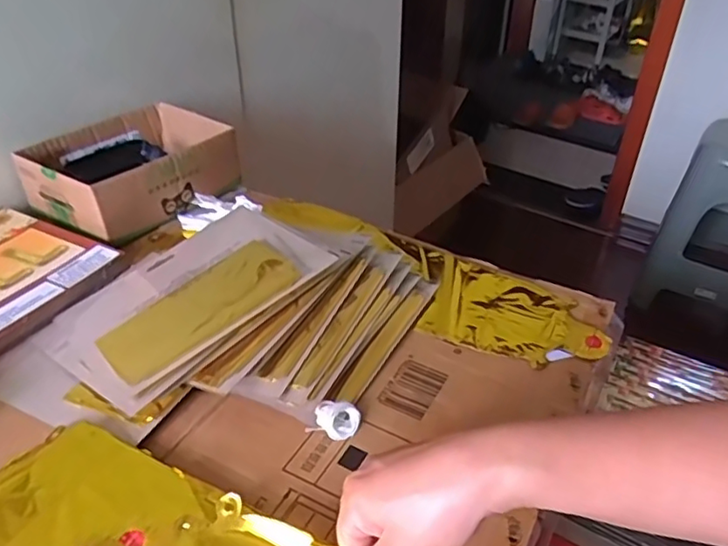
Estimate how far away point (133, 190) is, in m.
0.647
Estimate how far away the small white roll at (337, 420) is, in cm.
44.5
